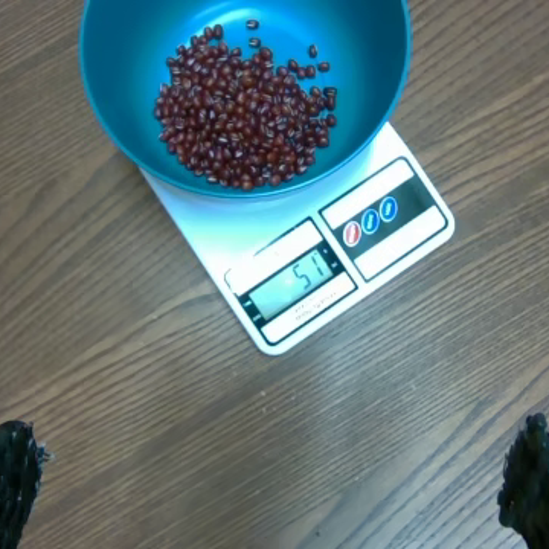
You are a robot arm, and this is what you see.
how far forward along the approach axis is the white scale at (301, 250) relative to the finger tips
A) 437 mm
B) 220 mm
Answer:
B)
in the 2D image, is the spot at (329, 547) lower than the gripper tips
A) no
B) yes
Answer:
B)
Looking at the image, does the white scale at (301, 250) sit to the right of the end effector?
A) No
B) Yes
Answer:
B)
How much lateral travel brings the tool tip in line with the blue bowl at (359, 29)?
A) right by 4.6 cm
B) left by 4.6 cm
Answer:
A)
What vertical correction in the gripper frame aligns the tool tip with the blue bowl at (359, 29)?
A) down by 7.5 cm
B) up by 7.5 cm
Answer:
B)
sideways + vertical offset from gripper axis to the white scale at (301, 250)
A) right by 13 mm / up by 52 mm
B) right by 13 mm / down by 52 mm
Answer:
B)
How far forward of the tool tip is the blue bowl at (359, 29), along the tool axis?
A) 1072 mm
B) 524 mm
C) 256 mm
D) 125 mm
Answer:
C)
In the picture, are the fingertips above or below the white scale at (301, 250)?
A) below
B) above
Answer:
A)
